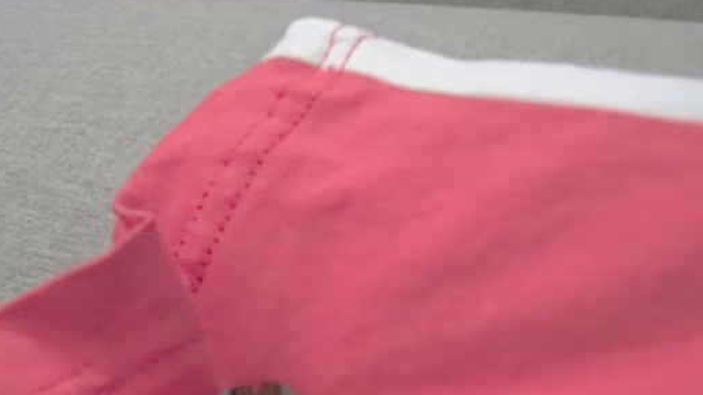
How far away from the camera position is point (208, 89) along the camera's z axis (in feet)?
0.669

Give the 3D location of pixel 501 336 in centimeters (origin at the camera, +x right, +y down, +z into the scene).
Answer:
(2.3, 2.1, 10.5)

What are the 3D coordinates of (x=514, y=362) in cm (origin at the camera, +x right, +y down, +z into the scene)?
(2.5, 2.5, 10.4)

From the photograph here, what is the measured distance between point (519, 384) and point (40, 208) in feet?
0.385

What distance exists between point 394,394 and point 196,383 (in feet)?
0.109

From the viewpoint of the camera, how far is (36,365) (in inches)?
3.99

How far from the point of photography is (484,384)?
0.104 meters

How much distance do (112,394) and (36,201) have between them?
76mm

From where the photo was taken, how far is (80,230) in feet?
0.493

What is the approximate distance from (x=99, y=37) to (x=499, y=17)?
13.5cm

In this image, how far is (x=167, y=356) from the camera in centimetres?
11.1

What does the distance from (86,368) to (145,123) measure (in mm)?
97

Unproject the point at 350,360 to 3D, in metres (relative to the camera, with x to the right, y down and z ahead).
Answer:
(0.000, 0.026, 0.108)

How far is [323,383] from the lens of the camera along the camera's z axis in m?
0.108

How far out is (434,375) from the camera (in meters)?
0.106

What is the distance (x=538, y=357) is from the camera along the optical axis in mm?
103

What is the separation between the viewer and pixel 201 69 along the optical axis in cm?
21.5
